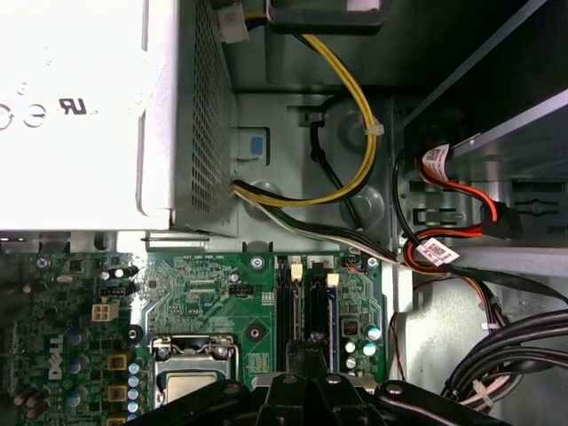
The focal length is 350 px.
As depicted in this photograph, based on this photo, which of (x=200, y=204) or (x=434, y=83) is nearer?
(x=200, y=204)

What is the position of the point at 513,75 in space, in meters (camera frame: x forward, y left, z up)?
(0.128, -0.085, 0.052)

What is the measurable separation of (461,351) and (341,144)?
0.164 meters

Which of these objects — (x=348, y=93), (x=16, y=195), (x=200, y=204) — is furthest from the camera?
(x=348, y=93)

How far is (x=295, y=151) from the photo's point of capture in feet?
0.783

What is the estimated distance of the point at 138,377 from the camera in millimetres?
210

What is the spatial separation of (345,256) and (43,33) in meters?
0.182

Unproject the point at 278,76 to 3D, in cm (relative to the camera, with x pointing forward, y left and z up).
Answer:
(21.7, 0.3, 8.7)

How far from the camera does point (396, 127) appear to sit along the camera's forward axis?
237mm

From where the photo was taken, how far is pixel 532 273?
10.9cm

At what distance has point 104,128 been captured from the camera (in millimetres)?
81

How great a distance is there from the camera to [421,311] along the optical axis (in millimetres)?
238

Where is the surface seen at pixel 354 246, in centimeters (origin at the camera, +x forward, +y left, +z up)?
(21.5, -4.4, -1.7)

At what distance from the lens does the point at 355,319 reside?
214 mm

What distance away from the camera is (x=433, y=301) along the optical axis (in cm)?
23.9

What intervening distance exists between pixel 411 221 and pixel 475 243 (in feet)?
0.218

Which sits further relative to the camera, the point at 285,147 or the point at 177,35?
the point at 285,147

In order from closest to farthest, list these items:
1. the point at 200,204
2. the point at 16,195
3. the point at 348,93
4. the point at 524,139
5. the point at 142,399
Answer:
the point at 16,195 < the point at 200,204 < the point at 524,139 < the point at 142,399 < the point at 348,93

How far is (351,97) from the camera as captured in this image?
0.242 metres

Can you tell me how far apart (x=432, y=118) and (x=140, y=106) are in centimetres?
16.1
